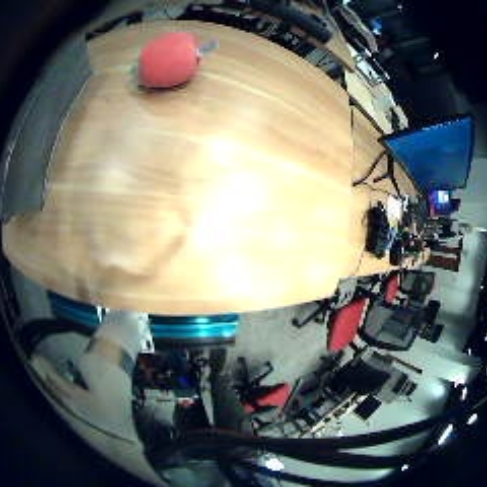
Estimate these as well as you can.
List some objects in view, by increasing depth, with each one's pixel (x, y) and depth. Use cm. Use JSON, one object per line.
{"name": "red chair", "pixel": [345, 323], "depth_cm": 91.3}
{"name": "red chair", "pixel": [392, 283], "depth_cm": 138.3}

